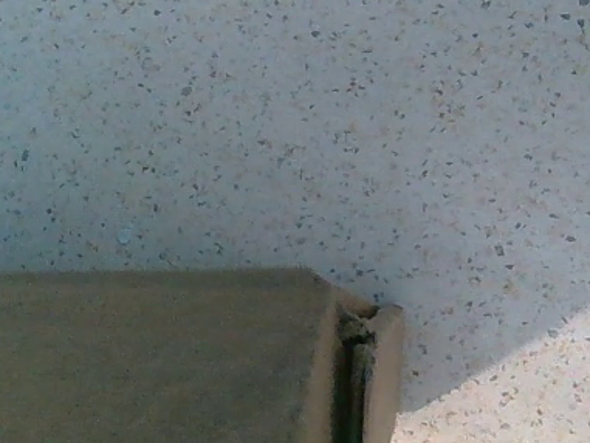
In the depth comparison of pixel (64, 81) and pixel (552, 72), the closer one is pixel (552, 72).
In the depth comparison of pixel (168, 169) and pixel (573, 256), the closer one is pixel (573, 256).
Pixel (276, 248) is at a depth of 27cm.
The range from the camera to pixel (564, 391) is 24cm.
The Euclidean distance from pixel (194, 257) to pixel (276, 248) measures 4cm.
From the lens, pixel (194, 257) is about 27cm away.
